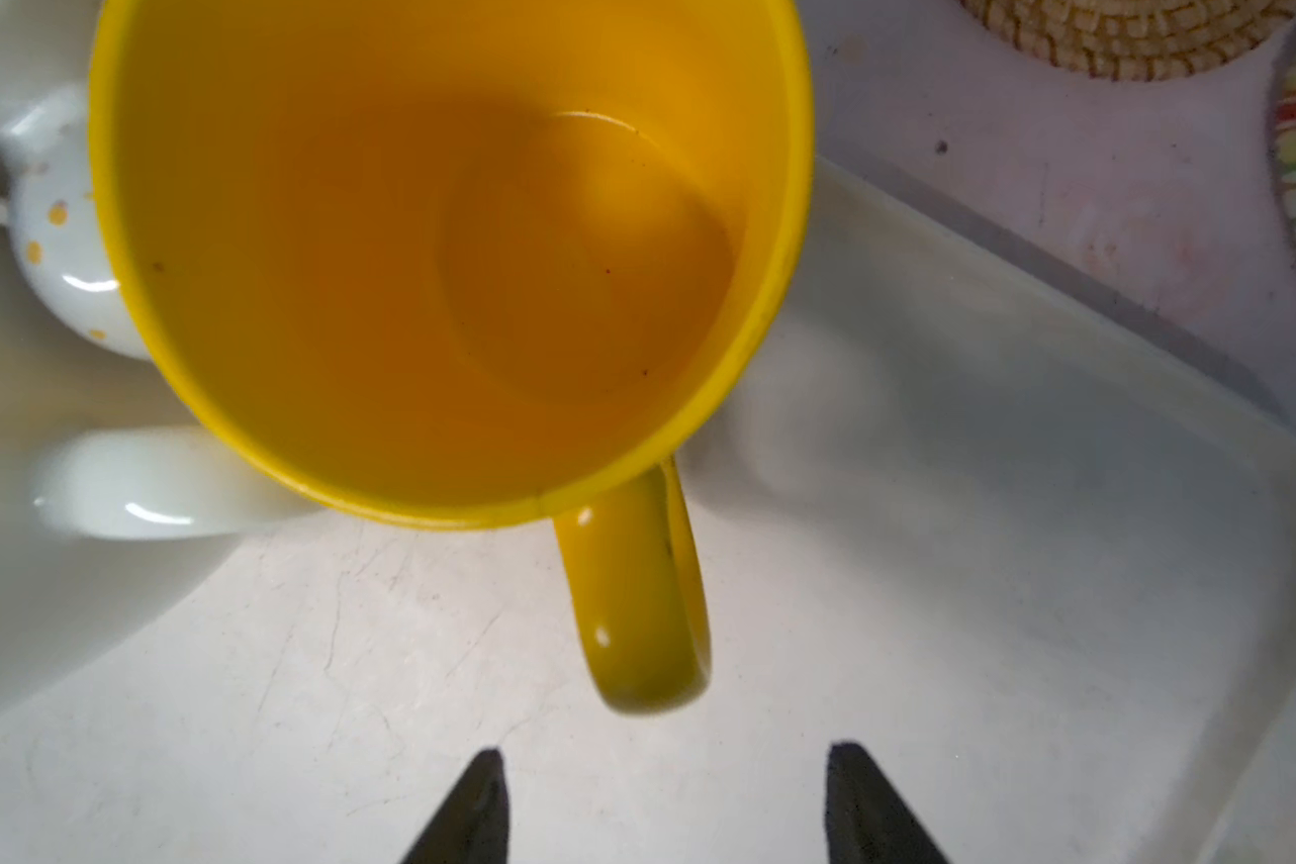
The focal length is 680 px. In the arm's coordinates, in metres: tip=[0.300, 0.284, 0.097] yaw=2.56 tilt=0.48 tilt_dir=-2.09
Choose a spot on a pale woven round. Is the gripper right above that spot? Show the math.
Pale woven round: pixel (1111, 8)
Where the gripper would land: (666, 602)
Offset right in the image ≈ 0.107 m
Offset up in the image ≈ 0.138 m
Image right, in the arm's axes = (cos(yaw), sin(yaw)) = (cos(2.56), sin(2.56)) = (-0.836, 0.549)
Image up, in the arm's axes = (-sin(yaw), cos(yaw)) = (-0.549, -0.836)
Move = offset right × image right + offset up × image up = 0.107 × (-0.836, 0.549) + 0.138 × (-0.549, -0.836) = (-0.165, -0.057) m
Target = tip + move = (0.300, 0.284) + (-0.165, -0.057) = (0.135, 0.227) m
Length of the move = √((-0.165)² + (-0.057)²) = 0.175 m
Lined up (within 0.02 m)? 0.175 ≥ 0.02, so no
